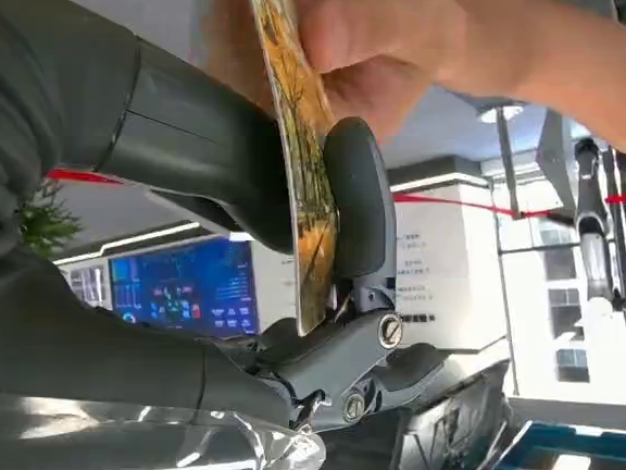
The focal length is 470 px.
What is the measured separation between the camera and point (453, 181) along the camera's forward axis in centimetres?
513.1

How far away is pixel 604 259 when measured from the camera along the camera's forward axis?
1.55 metres

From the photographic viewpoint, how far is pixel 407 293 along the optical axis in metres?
5.25

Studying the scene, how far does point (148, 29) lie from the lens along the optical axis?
6.838 feet
